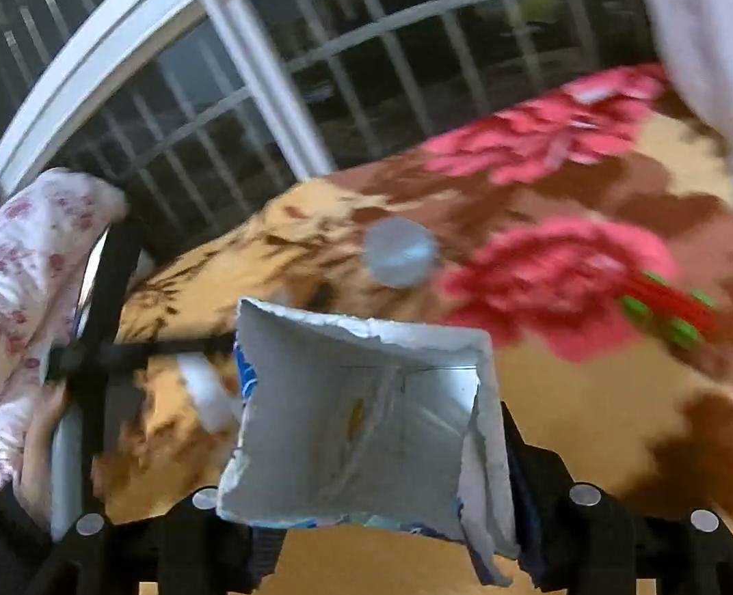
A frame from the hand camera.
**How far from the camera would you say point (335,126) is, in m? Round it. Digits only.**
0.76

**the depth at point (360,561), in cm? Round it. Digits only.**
20

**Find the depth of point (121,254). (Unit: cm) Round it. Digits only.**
24

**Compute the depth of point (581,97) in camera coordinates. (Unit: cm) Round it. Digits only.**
49

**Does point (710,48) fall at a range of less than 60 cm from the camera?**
yes

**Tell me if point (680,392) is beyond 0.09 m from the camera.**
yes

